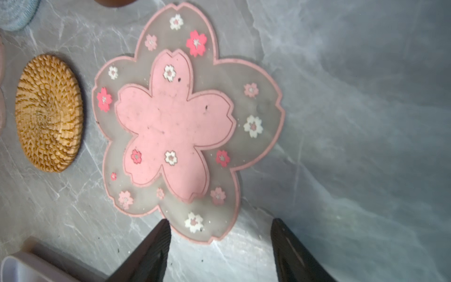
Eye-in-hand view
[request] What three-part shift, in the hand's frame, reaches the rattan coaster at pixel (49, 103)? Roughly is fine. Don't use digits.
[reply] left by seventeen centimetres, up by five centimetres, forward by nine centimetres
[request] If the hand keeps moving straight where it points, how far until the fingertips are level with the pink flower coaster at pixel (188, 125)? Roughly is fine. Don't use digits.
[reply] four centimetres
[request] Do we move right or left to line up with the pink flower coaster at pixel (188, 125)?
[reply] left
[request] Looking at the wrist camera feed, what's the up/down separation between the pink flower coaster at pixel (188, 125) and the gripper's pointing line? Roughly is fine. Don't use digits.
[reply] up by four centimetres
